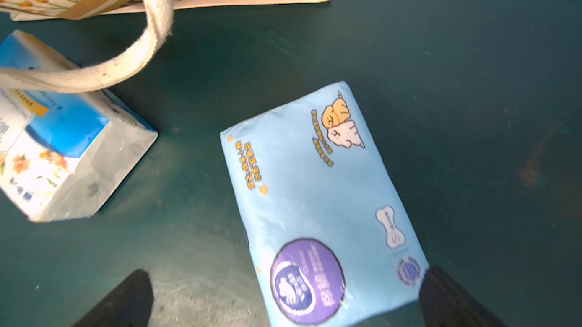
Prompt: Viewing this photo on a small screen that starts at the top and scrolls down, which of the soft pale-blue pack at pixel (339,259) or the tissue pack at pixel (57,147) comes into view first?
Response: the tissue pack

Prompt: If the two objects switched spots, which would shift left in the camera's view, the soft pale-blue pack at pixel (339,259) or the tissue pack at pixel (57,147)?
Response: the soft pale-blue pack

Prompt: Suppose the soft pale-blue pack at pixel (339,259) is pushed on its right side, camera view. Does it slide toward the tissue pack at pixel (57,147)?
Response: yes

